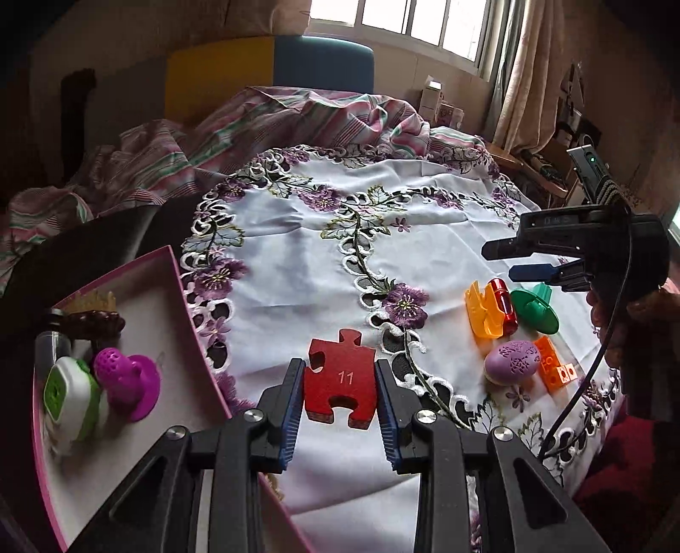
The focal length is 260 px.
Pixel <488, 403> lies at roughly 0.18 m from the camera.
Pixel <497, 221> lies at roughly 0.41 m from the camera.
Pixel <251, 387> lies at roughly 0.17 m from the camera.
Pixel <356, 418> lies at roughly 0.10 m from the camera.
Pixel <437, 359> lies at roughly 0.21 m from the camera.
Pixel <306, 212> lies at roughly 0.33 m from the camera.
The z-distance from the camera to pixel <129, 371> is 0.13 m.
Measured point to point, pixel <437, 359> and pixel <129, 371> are 0.24 m apart.
